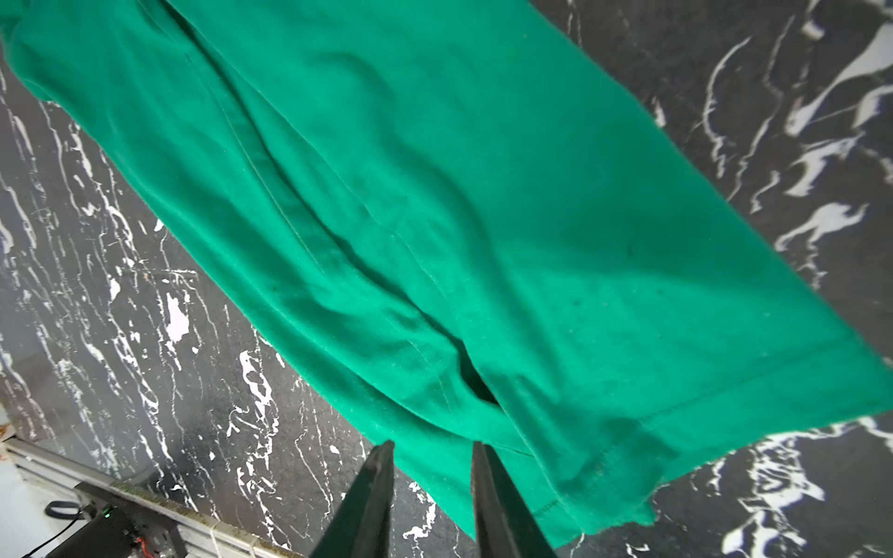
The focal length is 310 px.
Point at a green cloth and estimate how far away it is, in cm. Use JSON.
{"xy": [448, 215], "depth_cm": 13.9}
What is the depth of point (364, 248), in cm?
16.3
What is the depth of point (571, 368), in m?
0.146
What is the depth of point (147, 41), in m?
0.169
